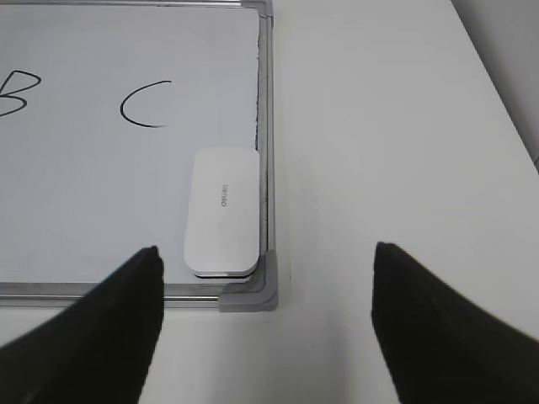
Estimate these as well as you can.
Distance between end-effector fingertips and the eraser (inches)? roughly 9.3 inches
